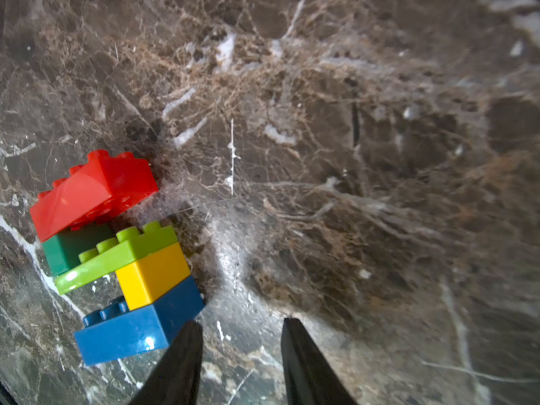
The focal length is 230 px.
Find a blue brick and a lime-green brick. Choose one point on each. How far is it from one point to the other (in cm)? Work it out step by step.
Blue brick: at (120, 333), depth ≈ 11.2 cm
Lime-green brick: at (113, 252), depth ≈ 10.8 cm
Offset across the image ≈ 3.8 cm
Depth offset = 11.2 - 10.8 = 0.4 cm
Distance = √(offset across the image² + depth offset²) = √(3.8² + 0.4²) = 3.8 cm
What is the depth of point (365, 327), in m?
0.103
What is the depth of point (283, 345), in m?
0.098
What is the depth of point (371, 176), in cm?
9.5
